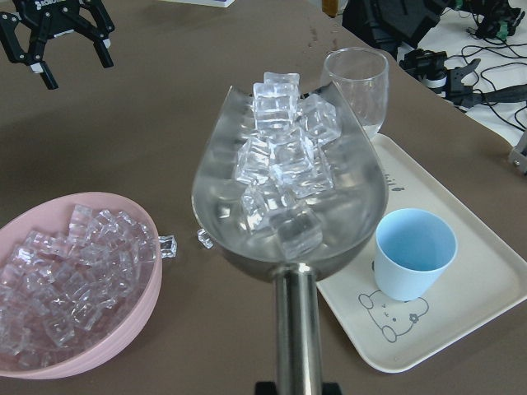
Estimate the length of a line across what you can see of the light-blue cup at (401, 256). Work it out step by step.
True size ≈ 9.7 cm
Endpoints: (377, 284), (438, 216)
Size in pixels = √((438 - 377)² + (284 - 216)²) = 91 px
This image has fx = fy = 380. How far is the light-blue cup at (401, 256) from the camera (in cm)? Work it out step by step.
Distance = focal length × true size / size in pixels = 380 × 9.7 / 91 = 40.5 cm
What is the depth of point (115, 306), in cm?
39.8
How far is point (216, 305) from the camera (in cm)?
43.5
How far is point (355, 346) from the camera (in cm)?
39.2
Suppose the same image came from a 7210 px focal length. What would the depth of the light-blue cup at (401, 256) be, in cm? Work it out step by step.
Distance = focal length × true size / size in pixels = 7210 × 9.7 / 91 = 768.5 cm
